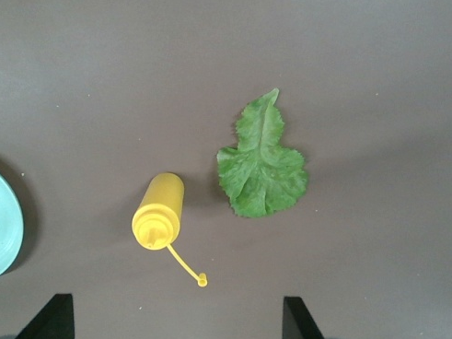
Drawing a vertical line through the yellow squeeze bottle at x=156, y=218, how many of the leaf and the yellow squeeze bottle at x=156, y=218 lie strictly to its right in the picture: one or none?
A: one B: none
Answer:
A
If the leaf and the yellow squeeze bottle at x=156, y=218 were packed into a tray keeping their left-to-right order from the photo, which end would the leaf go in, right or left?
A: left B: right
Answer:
B
